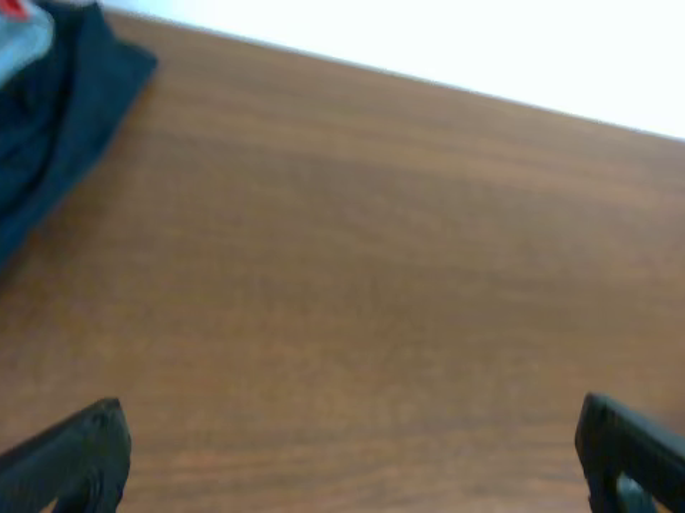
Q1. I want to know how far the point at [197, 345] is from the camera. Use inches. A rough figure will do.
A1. 11

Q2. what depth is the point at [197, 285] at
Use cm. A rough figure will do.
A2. 31

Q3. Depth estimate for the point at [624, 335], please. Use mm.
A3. 384

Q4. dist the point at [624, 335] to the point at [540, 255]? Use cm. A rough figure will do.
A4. 10

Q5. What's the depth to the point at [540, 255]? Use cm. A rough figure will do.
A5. 41

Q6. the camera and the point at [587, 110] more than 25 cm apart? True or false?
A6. true

